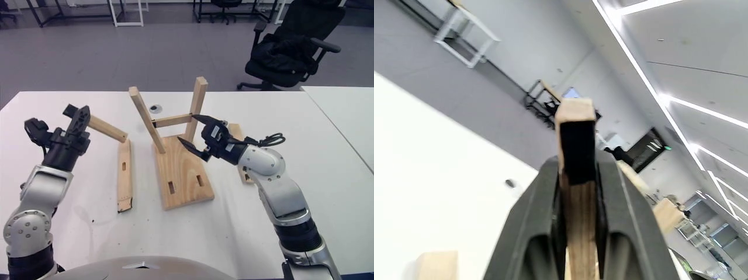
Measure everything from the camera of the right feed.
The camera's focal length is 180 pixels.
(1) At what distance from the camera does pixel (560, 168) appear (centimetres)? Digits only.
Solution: 6.7
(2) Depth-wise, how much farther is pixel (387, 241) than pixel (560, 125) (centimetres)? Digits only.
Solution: 14.2
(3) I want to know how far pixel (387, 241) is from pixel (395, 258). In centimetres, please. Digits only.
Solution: 2.3
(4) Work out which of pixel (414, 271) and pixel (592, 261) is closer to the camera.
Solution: pixel (592, 261)
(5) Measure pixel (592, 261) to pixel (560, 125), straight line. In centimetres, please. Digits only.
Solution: 6.9
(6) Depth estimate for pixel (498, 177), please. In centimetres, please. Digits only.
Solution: 45.4
